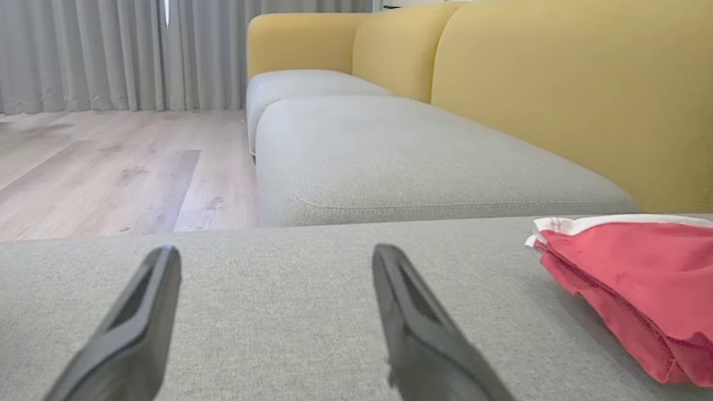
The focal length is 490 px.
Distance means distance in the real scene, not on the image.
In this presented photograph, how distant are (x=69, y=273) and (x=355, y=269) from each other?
0.780ft

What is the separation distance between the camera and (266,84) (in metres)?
2.181

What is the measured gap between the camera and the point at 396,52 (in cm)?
211.6

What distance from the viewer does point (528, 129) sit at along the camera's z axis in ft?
3.957

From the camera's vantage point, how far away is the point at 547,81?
114.2 cm

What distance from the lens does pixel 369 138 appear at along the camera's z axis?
3.247 ft

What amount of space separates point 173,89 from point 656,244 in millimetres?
3627

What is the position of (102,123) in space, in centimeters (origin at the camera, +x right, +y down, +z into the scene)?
(-160.9, -50.1, 294.4)

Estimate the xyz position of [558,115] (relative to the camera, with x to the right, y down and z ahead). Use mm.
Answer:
(411, -175, 1100)

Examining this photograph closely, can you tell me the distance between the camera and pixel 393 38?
7.076 feet

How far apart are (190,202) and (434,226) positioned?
1.303 m

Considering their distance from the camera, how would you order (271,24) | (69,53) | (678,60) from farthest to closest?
1. (69,53)
2. (271,24)
3. (678,60)

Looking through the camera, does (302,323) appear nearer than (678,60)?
Yes

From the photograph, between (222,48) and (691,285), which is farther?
(222,48)

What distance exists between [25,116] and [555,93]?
3.401 meters

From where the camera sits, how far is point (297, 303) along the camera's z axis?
0.346 meters

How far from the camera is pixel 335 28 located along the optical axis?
282.4 centimetres

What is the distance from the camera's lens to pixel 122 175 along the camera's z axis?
1909 millimetres

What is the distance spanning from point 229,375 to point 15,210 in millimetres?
1630

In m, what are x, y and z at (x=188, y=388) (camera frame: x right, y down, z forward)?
(-0.092, 0.105, 0.257)

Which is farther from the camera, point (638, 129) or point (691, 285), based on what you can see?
point (638, 129)

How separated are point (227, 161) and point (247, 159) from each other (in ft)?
0.315

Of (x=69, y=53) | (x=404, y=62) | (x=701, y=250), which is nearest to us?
(x=701, y=250)
